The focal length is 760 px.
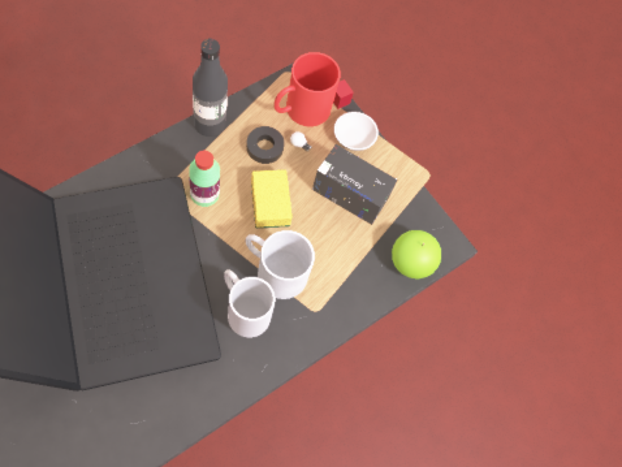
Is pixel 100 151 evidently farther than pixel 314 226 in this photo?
Yes

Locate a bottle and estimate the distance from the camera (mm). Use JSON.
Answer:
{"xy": [210, 91], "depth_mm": 1253}

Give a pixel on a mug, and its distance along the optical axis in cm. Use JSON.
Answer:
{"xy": [312, 78], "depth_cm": 141.7}

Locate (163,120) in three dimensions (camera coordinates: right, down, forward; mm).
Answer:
(-475, -364, 2403)

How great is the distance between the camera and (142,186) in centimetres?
131.3

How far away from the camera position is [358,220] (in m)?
1.353

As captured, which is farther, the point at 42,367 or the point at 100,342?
the point at 100,342

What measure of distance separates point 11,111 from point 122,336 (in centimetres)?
142.7

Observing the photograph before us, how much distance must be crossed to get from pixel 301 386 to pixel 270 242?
3.204 ft

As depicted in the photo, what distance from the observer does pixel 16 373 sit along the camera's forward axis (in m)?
1.021

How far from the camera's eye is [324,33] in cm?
262.1

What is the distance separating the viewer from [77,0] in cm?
254.9

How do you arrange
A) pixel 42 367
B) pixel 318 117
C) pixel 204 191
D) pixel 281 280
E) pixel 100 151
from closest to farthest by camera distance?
pixel 42 367 → pixel 281 280 → pixel 204 191 → pixel 318 117 → pixel 100 151

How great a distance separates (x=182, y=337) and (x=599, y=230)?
5.470 feet

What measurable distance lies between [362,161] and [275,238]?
0.213m

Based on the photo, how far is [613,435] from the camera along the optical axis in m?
2.178

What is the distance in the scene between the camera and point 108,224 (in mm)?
1276

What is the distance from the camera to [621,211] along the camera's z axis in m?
2.477

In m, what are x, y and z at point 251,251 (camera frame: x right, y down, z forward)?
(-0.100, 0.031, 1.275)
